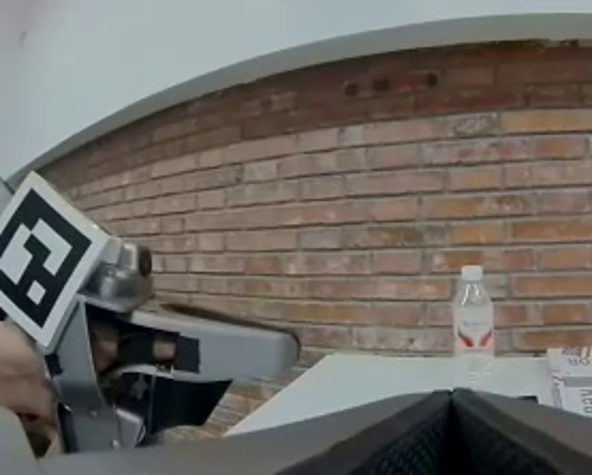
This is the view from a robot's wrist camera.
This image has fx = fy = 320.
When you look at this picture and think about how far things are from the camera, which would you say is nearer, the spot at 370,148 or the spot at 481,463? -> spot at 481,463
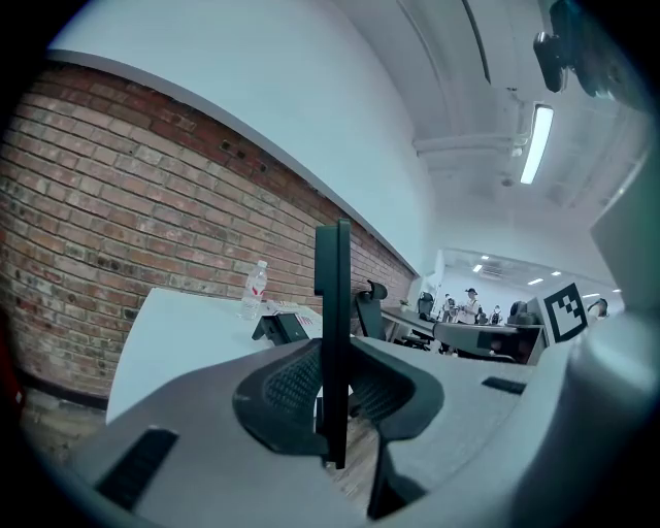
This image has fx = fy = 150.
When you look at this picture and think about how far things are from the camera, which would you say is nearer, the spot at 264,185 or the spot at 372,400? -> spot at 372,400
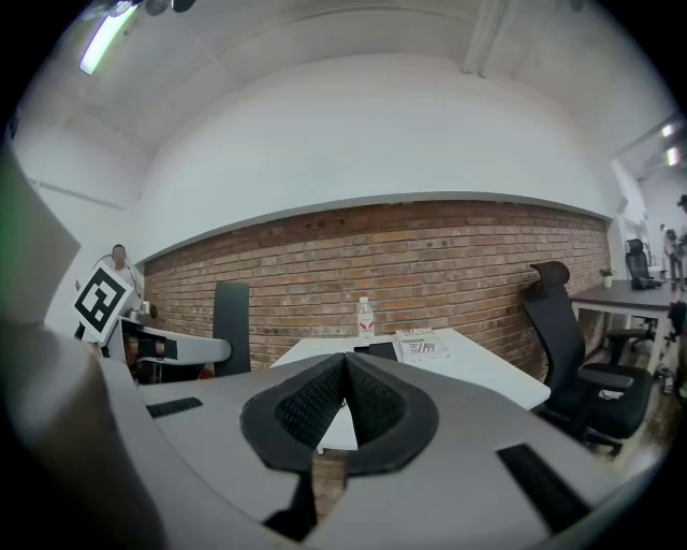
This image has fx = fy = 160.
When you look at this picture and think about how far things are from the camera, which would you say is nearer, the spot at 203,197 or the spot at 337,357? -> spot at 337,357
